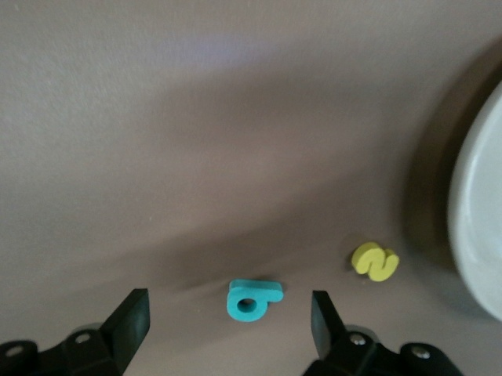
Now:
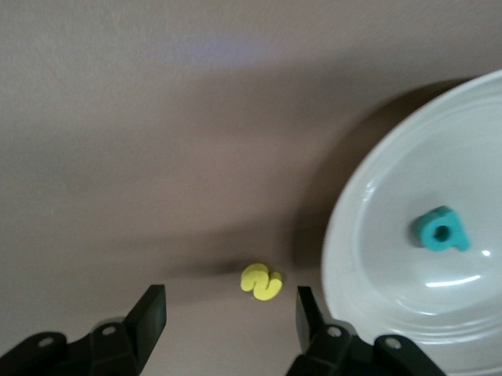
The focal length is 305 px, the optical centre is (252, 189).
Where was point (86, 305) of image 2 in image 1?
[188, 322]
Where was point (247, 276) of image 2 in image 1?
[362, 257]
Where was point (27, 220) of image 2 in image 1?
[121, 236]
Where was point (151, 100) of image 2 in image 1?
[247, 80]
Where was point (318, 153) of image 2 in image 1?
[421, 110]
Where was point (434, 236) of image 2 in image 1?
out of view
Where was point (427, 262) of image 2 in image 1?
out of view
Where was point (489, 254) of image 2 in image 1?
out of view
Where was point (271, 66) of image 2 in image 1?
[368, 24]
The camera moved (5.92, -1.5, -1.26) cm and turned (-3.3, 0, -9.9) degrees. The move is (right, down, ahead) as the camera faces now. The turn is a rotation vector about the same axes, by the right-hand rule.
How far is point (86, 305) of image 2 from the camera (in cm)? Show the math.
Match in image 1: (188, 322)
Lens distortion: small
With the camera's turn undone = (188, 322) rotated by (3.3, 0, 9.9) degrees = (169, 289)
Disparity in x = 169 - 86 = 83 px
Pixels from centre = 169 - 252 = -83 px
Depth = (focal length × move right - pixels from centre × move ahead) / disparity = (305 × 5.92 - (-83) × (-1.26)) / 83 = (1805.6 - 104.58) / 83 = 1701.02 / 83 = 20.5 cm
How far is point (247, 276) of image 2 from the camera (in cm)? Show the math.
Match in image 1: (362, 257)
Lens distortion: small
With the camera's turn undone = (362, 257) rotated by (3.3, 0, 9.9) degrees = (349, 256)
Disparity in x = 349 - 247 = 102 px
Pixels from centre = 349 - 252 = 97 px
Depth = (focal length × move right - pixels from centre × move ahead) / disparity = (305 × 5.92 - 97 × (-1.26)) / 102 = (1805.6 - (-122.22)) / 102 = 1927.82 / 102 = 18.9 cm
